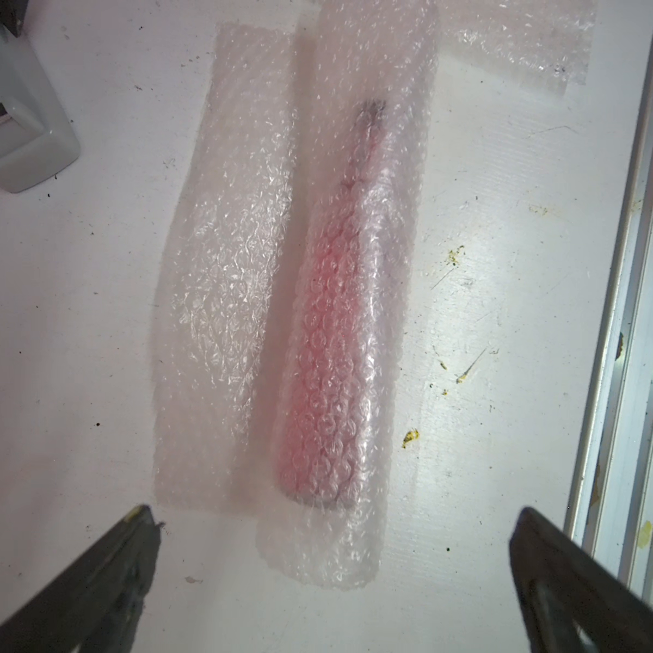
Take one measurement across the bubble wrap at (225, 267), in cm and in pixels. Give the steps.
Physical span ≈ 7.0 cm
Edge pixels: (163, 260), (273, 274)
Span in the image = √((273 - 163)² + (274 - 260)²) = 111 px
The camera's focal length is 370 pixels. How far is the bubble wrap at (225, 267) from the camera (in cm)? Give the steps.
Distance from the camera = focal length × physical span / span in the image = 370 × 7.0 / 111 = 23.3 cm
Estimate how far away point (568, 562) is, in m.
0.074
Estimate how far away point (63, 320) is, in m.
0.226
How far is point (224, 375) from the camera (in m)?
0.232
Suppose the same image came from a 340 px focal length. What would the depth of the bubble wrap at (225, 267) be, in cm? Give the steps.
Distance from the camera = focal length × physical span / span in the image = 340 × 7.0 / 111 = 21.4 cm
